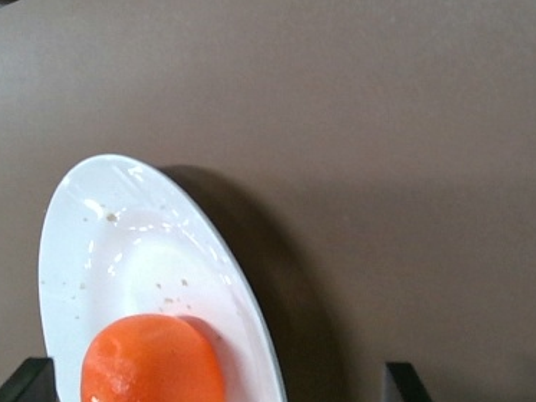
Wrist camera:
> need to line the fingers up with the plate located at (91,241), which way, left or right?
From what I can see, left.
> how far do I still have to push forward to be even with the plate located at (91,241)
About 17.3 centimeters along the axis.
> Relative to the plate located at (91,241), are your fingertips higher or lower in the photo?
In the photo, the fingertips appear lower than the plate located at (91,241).
